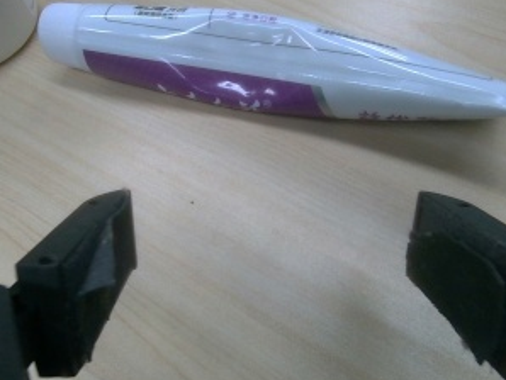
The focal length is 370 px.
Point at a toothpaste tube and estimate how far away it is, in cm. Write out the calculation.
Position in the image: (228, 58)
Edge pixels: (291, 115), (305, 22)
Apparent span = √((305 - 291)² + (115 - 22)²) = 94 px
True span ≈ 3.4 cm
Distance from the camera = focal length · true span / apparent span = 370 · 3.4 / 94 = 13.4 cm
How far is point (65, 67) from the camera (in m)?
0.18
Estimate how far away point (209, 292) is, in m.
0.13
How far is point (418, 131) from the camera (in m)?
0.15
